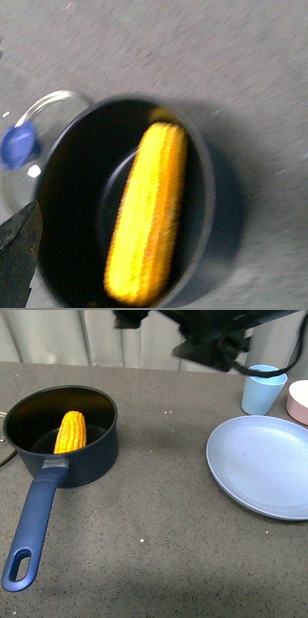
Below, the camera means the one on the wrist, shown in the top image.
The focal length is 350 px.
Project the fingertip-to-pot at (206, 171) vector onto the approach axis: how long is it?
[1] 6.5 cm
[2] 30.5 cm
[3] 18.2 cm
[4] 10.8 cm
4
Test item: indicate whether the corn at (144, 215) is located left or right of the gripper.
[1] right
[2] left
2
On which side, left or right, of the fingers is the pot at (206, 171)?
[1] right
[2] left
1
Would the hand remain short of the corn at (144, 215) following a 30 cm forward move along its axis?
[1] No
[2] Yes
1
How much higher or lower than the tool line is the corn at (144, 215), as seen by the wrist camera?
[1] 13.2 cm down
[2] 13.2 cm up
1
